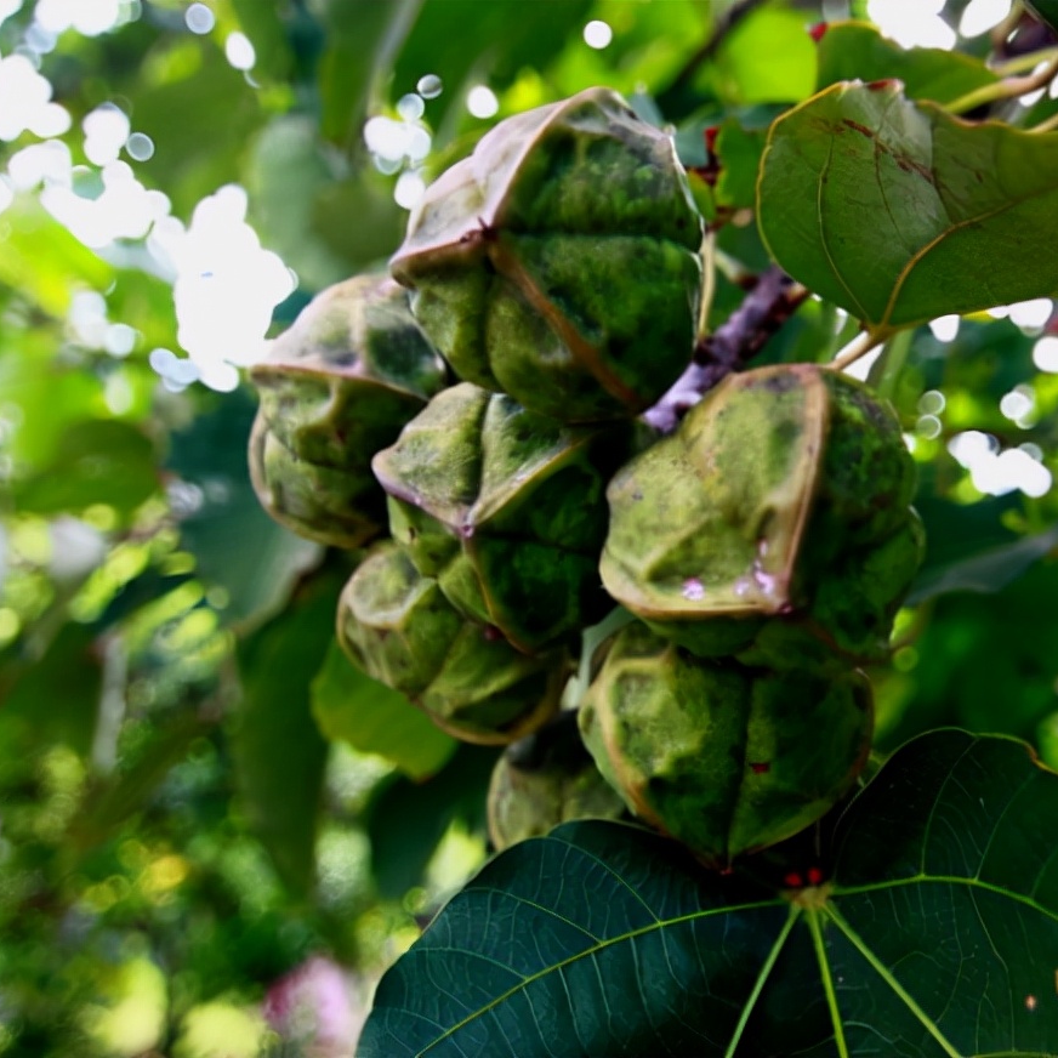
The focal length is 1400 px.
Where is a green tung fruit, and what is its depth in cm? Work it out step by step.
Pixel: (562, 260)
Edge pixels: (562, 101), (562, 419)
Apparent size = 419 − 101 = 318 px
Actual size ≈ 4.6 cm
Depth = focal length × actual size / apparent size = 1400 × 4.6 / 318 = 20.3 cm
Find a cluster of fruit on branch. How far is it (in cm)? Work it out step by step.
Pixel: (593, 500)
Edge pixels: (413, 214), (805, 824)
Apparent size = √((805 − 413)² + (824 − 214)²) = 725 px
Actual size ≈ 10.6 cm
Depth = focal length × actual size / apparent size = 1400 × 10.6 / 725 = 20.5 cm
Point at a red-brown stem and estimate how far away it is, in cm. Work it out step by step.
Pixel: (731, 345)
Edge pixels: (654, 427), (792, 280)
Apparent size = √((792 − 654)² + (427 − 280)²) = 202 px
Actual size ≈ 3.5 cm
Depth = focal length × actual size / apparent size = 1400 × 3.5 / 202 = 24.3 cm
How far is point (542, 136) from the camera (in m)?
0.200
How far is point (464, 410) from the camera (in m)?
0.221
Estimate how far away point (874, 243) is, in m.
0.202
